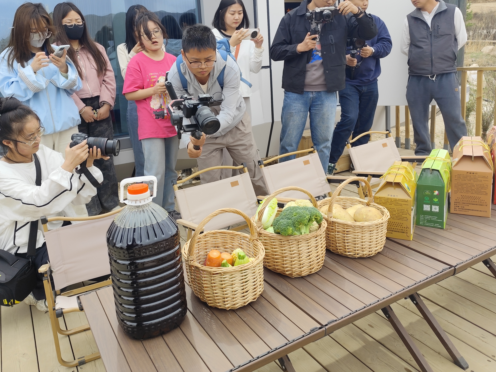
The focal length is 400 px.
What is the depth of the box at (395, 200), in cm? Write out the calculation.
Edges: (397, 161), (393, 237)
True size ≈ 31.1 cm
Apparent size = √((397 - 393)² + (237 - 161)²) = 76 px
Distance = focal length × true size / apparent size = 400 × 31.1 / 76 = 163.7 cm
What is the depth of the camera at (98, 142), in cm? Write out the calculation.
Edges: (71, 140), (119, 149)
True size ≈ 23.8 cm
Apparent size = √((119 - 71)² + (149 - 140)²) = 49 px
Distance = focal length × true size / apparent size = 400 × 23.8 / 49 = 194.3 cm
